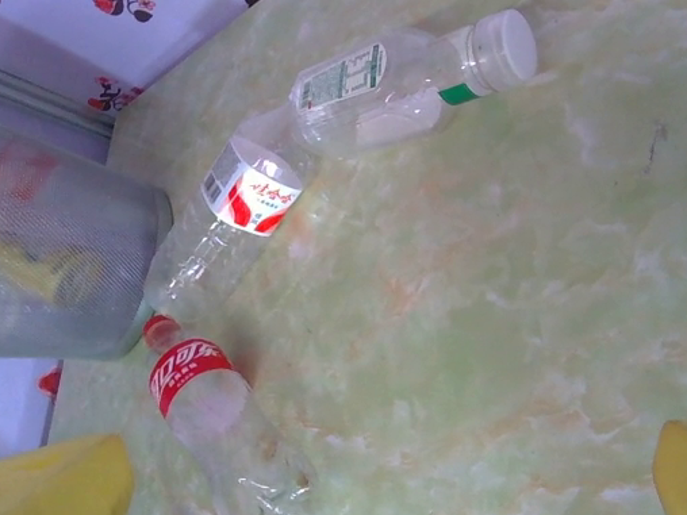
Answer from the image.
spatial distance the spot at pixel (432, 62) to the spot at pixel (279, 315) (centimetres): 22.2
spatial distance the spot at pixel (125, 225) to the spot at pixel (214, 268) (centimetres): 14.1
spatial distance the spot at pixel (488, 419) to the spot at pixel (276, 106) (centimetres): 34.9
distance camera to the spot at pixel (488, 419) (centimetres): 27.0
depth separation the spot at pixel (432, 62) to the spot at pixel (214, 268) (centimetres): 14.7
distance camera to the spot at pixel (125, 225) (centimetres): 52.6
